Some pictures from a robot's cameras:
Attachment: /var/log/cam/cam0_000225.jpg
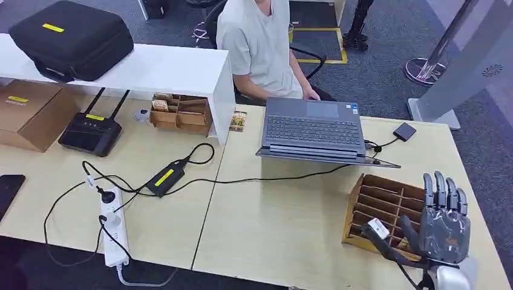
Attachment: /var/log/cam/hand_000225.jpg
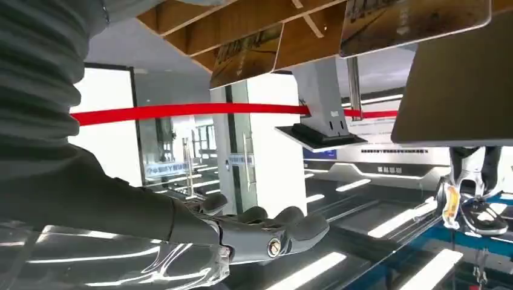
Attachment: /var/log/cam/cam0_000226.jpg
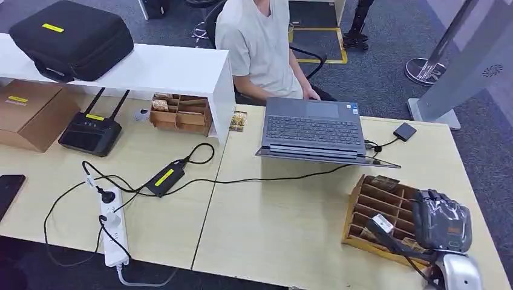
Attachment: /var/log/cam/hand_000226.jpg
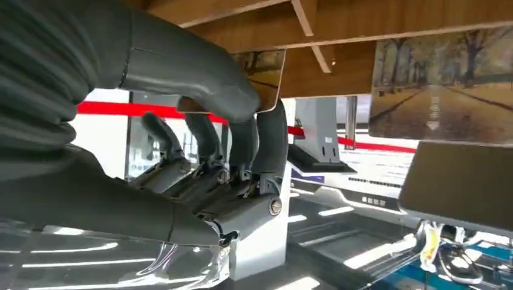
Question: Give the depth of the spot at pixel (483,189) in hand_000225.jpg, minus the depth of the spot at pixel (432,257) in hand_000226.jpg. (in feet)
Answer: -0.9 feet

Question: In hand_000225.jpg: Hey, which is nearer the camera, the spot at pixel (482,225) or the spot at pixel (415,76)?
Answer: The spot at pixel (415,76)

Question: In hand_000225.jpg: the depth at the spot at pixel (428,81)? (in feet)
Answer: 0.5 feet

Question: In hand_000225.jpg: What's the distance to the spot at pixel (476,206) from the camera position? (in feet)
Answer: 5.6 feet

